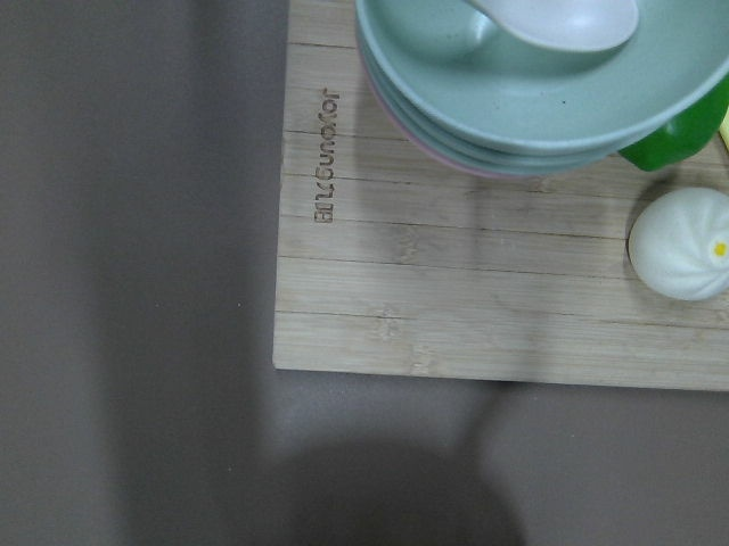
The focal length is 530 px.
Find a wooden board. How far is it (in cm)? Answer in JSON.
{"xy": [490, 284], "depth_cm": 29.7}
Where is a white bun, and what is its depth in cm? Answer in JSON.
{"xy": [684, 242], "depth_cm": 26.5}
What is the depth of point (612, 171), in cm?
29.2
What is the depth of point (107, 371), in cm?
31.1
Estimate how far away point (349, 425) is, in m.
0.32
